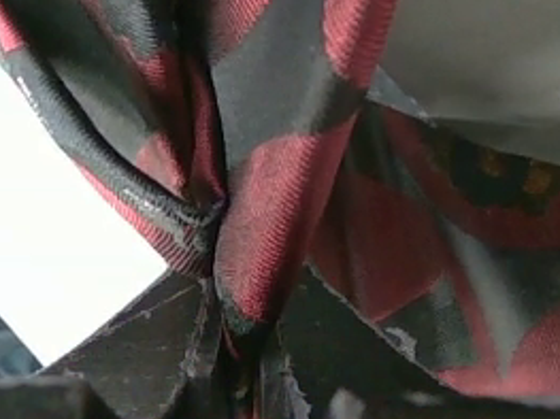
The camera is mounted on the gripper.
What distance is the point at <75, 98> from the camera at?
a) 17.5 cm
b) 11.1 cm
b)
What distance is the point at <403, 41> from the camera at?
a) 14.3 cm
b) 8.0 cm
a)
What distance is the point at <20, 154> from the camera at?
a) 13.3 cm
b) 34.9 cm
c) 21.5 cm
b)
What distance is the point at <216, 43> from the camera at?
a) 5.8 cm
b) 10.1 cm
b)
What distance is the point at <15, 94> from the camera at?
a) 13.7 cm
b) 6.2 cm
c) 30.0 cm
c)
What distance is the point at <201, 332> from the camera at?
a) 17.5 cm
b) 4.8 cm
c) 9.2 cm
c)
